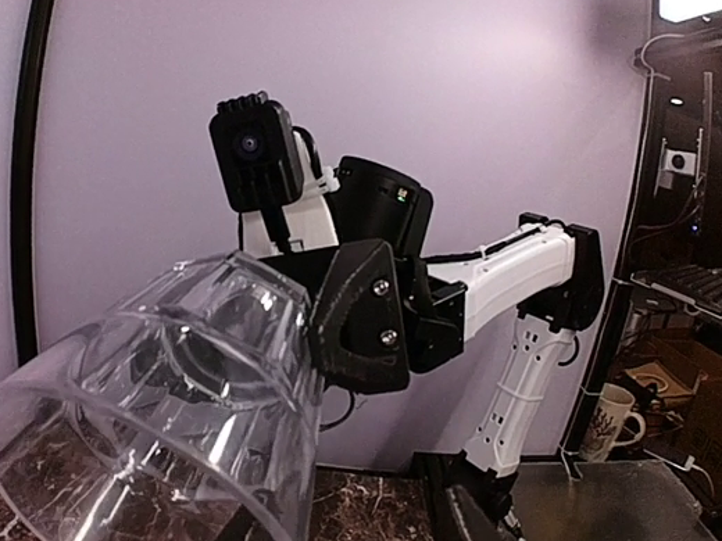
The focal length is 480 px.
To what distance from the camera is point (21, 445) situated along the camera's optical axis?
9.4 centimetres

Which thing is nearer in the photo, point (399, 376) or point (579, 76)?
point (399, 376)

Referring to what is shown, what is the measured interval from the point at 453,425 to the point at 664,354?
2450 millimetres

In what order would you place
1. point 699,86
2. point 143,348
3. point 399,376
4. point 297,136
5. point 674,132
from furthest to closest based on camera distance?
point 674,132, point 699,86, point 297,136, point 399,376, point 143,348

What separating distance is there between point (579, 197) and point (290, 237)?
0.61 m

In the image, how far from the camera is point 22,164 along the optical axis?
25.05 inches

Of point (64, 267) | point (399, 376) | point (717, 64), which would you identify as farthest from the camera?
point (64, 267)

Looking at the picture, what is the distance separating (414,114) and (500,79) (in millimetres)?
144

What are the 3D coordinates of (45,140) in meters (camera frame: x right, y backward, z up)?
(-0.523, -0.650, 0.213)

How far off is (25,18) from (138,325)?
79.5 centimetres

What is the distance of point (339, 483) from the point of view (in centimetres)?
68.8

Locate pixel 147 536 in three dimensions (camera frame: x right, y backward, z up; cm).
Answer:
(-6.0, -11.1, -7.6)

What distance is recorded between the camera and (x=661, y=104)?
0.64 m

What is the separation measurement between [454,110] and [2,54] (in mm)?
709

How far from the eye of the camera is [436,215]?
0.70 metres

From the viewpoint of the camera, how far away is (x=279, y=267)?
0.21 meters

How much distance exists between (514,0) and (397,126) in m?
0.28

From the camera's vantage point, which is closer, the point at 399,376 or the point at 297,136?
the point at 399,376

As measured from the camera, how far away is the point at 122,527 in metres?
0.11

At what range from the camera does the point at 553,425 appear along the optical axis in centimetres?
79.6

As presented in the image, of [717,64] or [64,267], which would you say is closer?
[717,64]

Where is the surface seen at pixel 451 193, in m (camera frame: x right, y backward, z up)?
(0.135, -0.693, 0.114)

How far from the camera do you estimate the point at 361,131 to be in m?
0.67
